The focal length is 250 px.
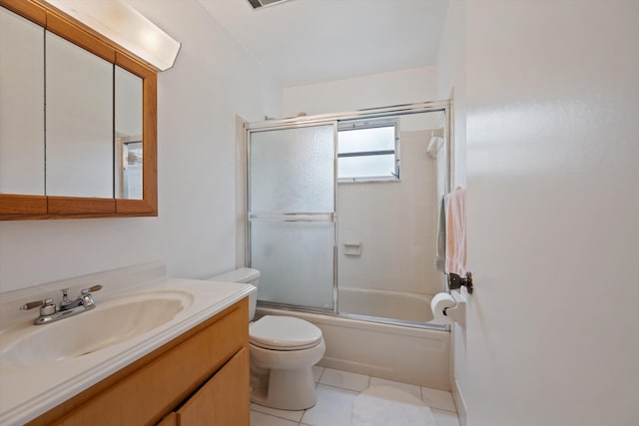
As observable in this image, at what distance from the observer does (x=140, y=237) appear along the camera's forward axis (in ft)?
4.12

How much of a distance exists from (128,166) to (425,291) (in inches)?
98.2

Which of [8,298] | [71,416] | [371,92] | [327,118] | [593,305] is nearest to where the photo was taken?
[593,305]

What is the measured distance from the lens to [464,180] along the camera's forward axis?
1364 millimetres

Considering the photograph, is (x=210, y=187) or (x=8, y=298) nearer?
(x=8, y=298)

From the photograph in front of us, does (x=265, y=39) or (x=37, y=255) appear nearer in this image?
(x=37, y=255)

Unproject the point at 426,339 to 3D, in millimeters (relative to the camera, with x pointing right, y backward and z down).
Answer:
(727, -1719, 858)

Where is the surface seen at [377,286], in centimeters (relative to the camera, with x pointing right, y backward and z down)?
(60, -259, 75)

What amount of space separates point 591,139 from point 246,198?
2103 millimetres

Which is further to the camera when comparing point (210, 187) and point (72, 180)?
point (210, 187)

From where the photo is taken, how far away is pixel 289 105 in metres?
2.89

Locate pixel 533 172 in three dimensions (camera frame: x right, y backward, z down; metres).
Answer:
(0.39, -0.46, -0.07)

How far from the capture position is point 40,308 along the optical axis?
0.84 m

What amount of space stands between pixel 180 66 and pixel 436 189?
218 cm

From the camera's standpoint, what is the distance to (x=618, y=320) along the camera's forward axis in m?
0.28

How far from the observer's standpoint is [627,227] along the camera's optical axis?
0.91 feet

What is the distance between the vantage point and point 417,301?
8.00 feet

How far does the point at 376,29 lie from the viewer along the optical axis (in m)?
1.93

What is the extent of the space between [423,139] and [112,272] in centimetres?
256

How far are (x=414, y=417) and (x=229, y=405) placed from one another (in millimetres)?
1096

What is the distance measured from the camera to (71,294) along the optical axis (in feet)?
3.18

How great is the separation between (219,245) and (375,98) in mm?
2084

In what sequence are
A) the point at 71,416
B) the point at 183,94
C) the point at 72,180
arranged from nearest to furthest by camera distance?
1. the point at 71,416
2. the point at 72,180
3. the point at 183,94
